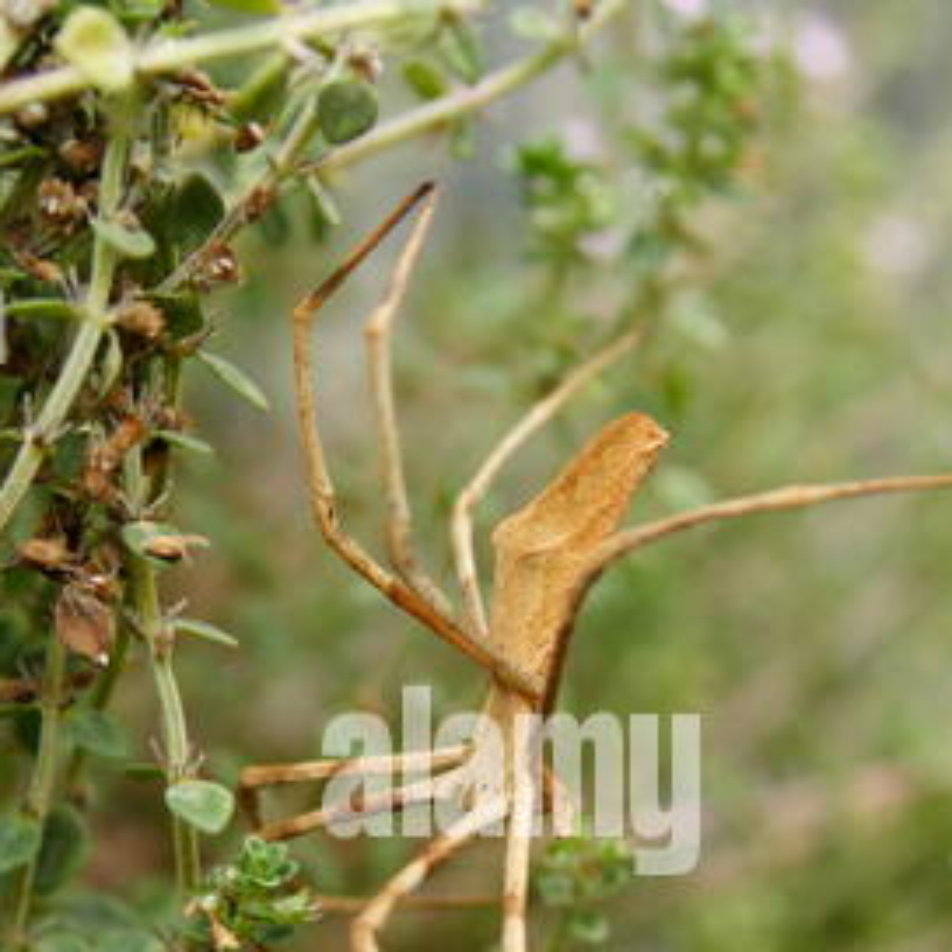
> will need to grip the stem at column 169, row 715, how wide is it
About 0.1 centimeters
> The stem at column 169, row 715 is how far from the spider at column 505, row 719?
About 2.7 centimeters
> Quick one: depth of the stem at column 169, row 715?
About 14.4 centimeters
